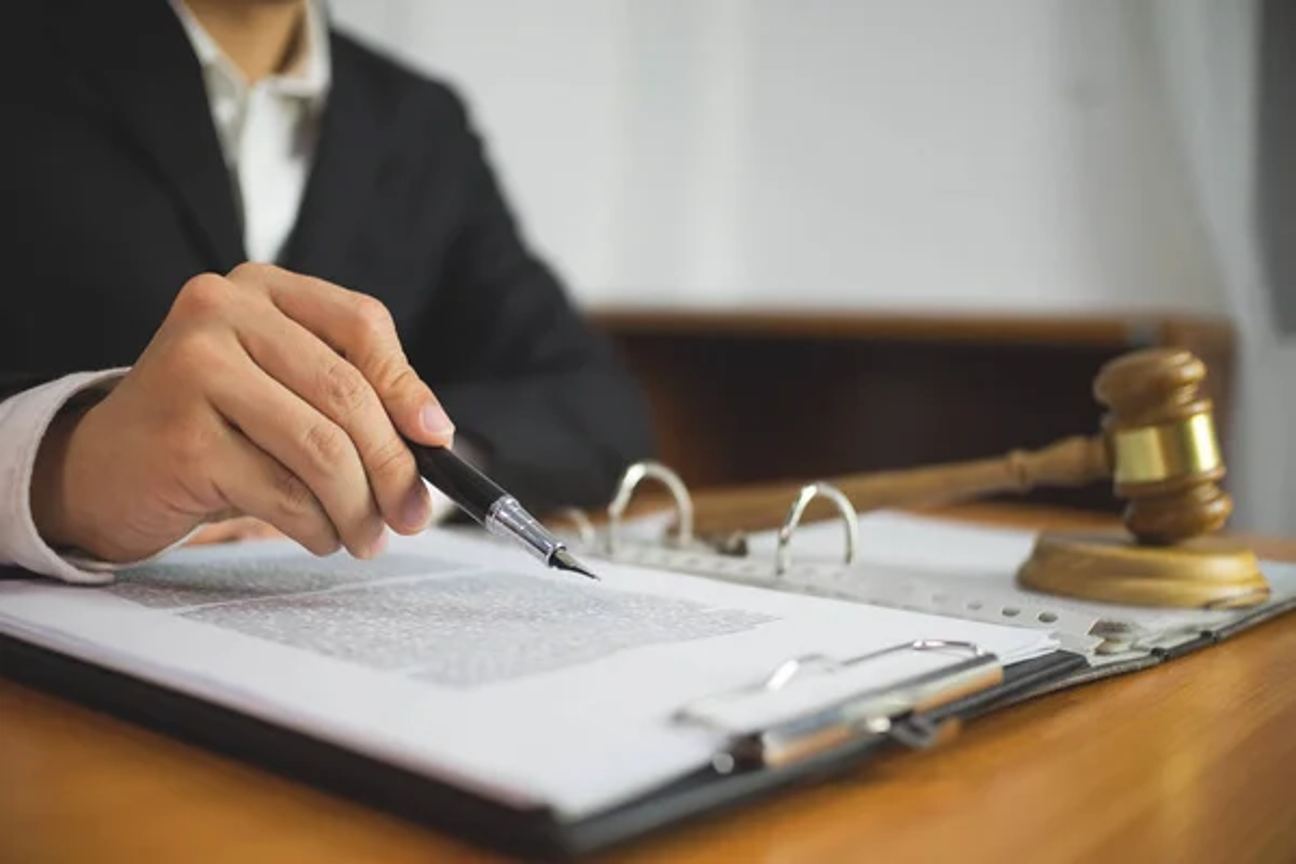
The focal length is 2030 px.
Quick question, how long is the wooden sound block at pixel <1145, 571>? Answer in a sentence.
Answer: Along its longest axis, the wooden sound block at pixel <1145, 571> measures 97 millimeters.
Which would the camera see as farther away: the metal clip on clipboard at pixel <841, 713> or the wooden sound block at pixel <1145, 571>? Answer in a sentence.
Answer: In terms of distance to the camera, between the metal clip on clipboard at pixel <841, 713> and the wooden sound block at pixel <1145, 571> the larger belongs to the wooden sound block.
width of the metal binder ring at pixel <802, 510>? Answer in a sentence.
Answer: The width across the metal binder ring at pixel <802, 510> works out to 34 millimeters.
